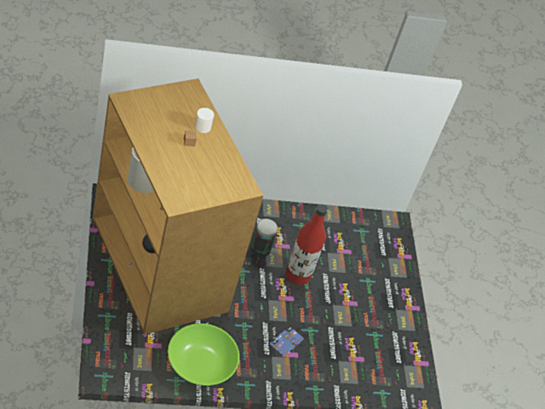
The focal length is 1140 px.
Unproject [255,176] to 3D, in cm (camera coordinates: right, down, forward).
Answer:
(-5.0, -8.4, 344.9)

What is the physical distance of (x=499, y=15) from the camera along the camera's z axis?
5.670 metres

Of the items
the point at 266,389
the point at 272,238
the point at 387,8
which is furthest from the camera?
the point at 387,8

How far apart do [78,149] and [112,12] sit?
85.5 centimetres

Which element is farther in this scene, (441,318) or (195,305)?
(441,318)

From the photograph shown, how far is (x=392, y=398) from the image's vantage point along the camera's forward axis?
3077 mm

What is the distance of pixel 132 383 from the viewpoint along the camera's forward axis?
2.948 metres

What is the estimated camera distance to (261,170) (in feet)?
11.252

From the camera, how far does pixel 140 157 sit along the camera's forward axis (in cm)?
277.7

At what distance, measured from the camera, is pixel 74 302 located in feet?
12.807

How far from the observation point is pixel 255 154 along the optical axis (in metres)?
3.373

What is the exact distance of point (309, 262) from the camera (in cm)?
318.3

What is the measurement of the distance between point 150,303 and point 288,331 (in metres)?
0.424

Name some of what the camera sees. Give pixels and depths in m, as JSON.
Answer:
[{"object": "card", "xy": [286, 341], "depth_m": 3.127}, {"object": "bottle", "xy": [307, 249], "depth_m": 3.137}]

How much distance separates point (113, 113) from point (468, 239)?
2139 mm

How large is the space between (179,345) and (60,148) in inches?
68.11

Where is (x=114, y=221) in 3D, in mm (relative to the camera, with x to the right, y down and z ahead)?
(-451, 50, 3260)

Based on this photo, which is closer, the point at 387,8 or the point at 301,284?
the point at 301,284
